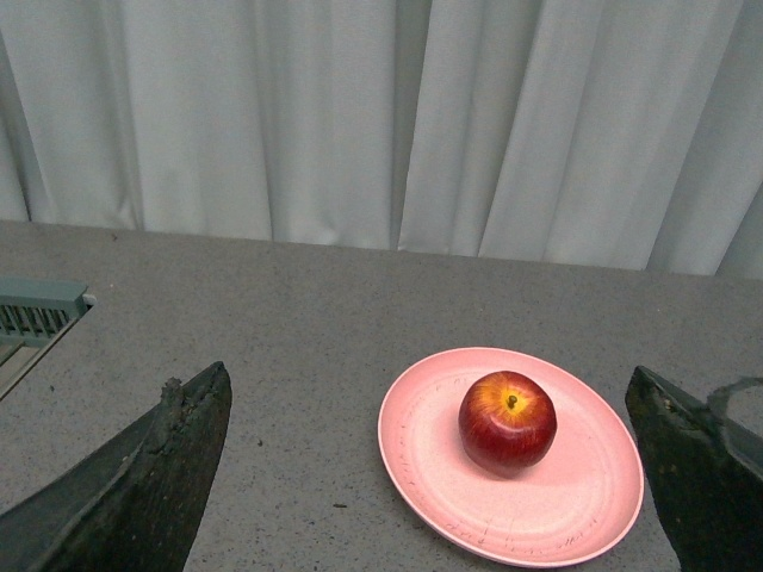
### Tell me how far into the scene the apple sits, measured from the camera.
37.8 cm.

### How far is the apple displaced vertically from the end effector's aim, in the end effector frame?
20.6 cm down.

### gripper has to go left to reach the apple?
No.

